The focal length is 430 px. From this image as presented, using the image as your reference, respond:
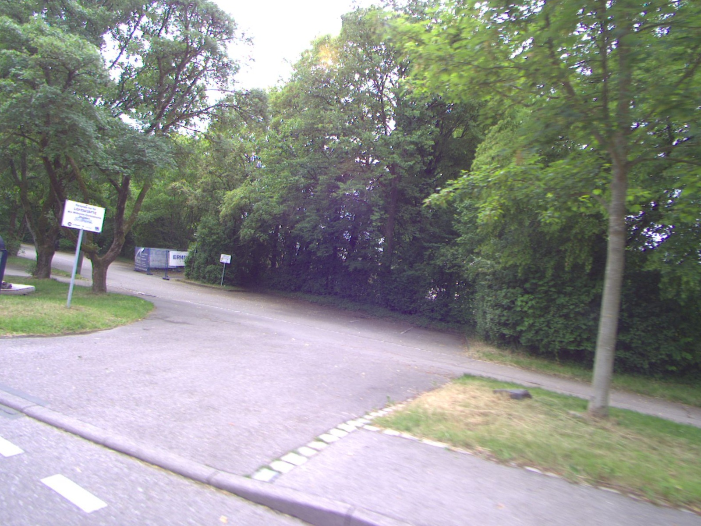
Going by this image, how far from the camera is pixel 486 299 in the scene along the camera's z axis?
14660mm

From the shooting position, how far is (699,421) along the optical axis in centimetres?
758

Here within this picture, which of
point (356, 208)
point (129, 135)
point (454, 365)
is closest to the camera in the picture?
point (454, 365)

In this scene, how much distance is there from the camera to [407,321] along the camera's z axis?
21803 mm

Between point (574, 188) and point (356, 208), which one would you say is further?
point (356, 208)

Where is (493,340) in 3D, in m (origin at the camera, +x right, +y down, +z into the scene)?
(4.84, 2.54, 14.64)

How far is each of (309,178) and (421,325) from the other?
9.52m

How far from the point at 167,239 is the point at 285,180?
20918mm

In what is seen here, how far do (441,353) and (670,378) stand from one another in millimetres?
5916

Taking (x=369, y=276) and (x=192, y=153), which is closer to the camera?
(x=192, y=153)

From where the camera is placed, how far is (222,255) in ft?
93.9

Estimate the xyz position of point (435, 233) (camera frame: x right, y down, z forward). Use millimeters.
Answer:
(4380, -1463, 22532)

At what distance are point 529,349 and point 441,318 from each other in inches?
314

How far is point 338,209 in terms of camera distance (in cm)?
2784

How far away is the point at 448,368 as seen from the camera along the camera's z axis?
30.9 feet

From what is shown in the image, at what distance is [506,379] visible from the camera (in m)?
9.01

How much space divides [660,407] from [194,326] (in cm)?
991

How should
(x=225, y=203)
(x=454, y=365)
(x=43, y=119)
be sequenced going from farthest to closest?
(x=225, y=203) → (x=454, y=365) → (x=43, y=119)

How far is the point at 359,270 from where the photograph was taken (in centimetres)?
2475

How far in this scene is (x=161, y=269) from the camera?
36.8 meters

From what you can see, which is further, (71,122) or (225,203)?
(225,203)

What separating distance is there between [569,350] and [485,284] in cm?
309

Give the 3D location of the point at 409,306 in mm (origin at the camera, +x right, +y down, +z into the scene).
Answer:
(3049, 2172, 22353)
